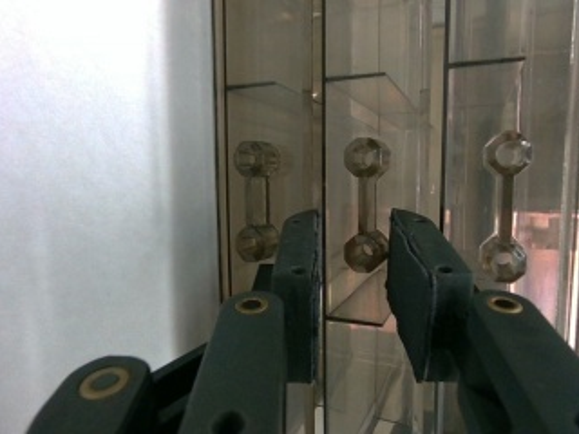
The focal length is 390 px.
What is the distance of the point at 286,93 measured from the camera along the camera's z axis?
0.116 meters

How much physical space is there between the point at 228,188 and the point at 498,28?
85 millimetres

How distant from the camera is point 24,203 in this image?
0.079 m

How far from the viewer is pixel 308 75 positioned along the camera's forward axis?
11.3 centimetres

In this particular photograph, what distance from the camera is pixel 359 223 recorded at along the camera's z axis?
9.2 centimetres

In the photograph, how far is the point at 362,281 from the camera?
9.5cm

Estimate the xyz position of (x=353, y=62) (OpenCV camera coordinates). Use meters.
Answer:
(0.018, -0.043, 0.108)

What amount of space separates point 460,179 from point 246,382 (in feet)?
0.236

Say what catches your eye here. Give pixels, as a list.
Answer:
- clear handle (366, 217)

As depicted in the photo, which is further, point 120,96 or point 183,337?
point 183,337

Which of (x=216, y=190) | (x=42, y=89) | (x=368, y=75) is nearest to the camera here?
(x=42, y=89)

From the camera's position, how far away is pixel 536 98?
8.9 centimetres

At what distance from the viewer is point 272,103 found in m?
0.118

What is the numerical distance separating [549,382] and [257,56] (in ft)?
0.353

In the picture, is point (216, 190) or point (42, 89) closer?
point (42, 89)

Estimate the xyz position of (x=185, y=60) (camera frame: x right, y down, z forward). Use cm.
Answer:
(-3.0, -4.5, 11.5)

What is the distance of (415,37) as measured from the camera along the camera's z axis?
0.101 m

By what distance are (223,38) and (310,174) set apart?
5.0cm
